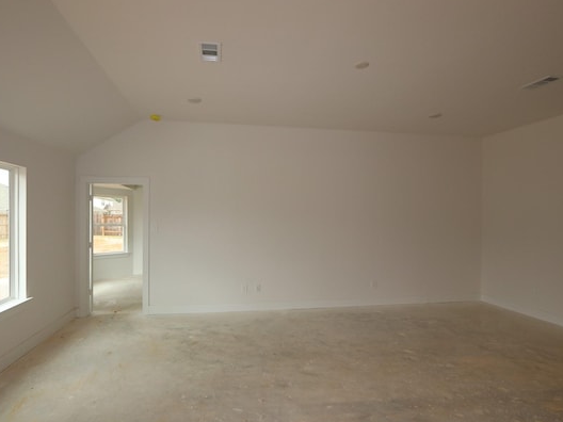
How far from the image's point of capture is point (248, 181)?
4404mm

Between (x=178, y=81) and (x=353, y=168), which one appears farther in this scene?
(x=353, y=168)

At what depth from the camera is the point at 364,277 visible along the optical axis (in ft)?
15.6

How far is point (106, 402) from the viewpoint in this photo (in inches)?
85.6

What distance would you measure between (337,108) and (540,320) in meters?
4.01

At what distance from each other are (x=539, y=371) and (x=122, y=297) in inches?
219

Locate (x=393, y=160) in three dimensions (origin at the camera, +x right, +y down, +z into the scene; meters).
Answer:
(1.81, -0.82, 4.87)

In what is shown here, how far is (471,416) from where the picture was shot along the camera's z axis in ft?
6.91

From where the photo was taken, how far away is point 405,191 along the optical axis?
4894 mm

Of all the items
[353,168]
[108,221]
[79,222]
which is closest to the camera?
[79,222]

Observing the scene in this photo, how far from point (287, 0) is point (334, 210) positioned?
10.5 ft

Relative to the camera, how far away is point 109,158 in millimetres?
4056

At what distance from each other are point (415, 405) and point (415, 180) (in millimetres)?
3542

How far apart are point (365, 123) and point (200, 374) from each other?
3.75m

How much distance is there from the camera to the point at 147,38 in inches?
85.8

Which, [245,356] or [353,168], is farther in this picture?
[353,168]

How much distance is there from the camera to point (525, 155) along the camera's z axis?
4.45m

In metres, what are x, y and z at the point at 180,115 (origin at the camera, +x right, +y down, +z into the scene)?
(-1.35, -1.27, 3.96)

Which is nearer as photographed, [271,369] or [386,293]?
[271,369]

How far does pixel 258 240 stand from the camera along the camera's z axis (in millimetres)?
4412

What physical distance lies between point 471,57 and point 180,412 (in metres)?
3.57

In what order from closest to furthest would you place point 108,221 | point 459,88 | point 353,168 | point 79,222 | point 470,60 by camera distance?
point 470,60, point 459,88, point 79,222, point 353,168, point 108,221

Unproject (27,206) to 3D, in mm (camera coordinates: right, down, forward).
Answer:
(-2599, -48, 2973)
